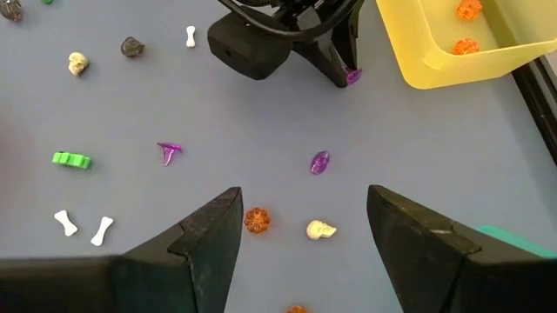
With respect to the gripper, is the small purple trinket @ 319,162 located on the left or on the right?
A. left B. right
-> B
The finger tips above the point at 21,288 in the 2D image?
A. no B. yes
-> B
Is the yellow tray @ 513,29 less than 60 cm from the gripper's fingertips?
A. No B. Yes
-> B
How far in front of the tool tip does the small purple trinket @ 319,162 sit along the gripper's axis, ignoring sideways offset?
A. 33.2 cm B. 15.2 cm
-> B
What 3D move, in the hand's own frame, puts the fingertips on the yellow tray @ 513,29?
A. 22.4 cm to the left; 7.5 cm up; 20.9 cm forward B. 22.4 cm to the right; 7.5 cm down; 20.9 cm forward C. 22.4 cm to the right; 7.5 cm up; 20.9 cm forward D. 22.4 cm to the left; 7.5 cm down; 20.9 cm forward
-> C
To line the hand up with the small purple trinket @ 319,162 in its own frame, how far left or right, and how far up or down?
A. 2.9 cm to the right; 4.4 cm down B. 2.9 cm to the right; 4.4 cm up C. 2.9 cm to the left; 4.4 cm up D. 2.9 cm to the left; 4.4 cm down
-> A
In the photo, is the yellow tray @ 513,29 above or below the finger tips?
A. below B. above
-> B
